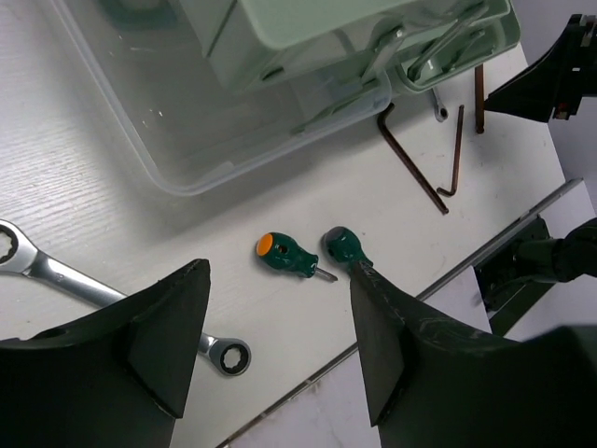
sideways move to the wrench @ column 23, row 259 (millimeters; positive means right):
-186
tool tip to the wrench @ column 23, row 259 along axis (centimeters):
6.3
